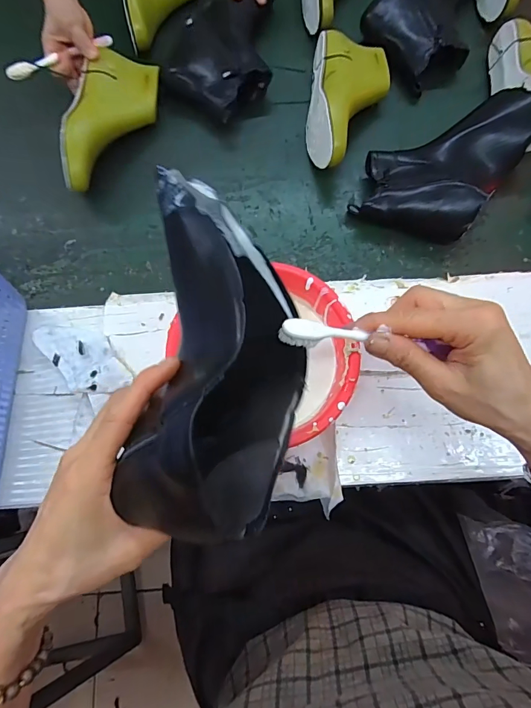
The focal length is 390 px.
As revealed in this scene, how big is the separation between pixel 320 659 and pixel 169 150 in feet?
2.12

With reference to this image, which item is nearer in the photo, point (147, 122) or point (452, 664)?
point (452, 664)

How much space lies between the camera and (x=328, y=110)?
1.667ft

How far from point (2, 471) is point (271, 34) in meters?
0.77

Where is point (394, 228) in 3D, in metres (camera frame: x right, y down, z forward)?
(0.179, -0.175, 0.544)

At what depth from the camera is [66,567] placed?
23.4cm

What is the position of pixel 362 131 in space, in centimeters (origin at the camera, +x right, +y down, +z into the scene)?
(14.8, -34.1, 60.1)

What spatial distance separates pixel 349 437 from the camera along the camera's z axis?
1.476 ft

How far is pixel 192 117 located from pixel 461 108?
41.8 cm

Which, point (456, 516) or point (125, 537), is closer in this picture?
point (125, 537)

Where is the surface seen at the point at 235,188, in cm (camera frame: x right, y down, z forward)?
(-4.5, -24.3, 57.6)

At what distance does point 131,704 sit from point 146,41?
4.836ft

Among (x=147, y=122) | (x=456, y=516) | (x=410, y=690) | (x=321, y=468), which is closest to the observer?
(x=410, y=690)

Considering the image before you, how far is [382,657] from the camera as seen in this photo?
28.4 centimetres

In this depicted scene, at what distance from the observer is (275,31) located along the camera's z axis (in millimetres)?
661

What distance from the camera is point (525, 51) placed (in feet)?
1.83

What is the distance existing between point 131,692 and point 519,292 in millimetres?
1292

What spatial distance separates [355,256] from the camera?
0.54 meters

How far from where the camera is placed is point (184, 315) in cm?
25.0

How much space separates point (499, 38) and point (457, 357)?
0.62 metres

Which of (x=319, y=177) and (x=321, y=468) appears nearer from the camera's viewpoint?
(x=321, y=468)

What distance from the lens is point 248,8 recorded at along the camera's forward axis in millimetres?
612

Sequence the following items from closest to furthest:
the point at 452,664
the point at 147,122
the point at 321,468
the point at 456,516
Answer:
the point at 452,664 → the point at 321,468 → the point at 456,516 → the point at 147,122
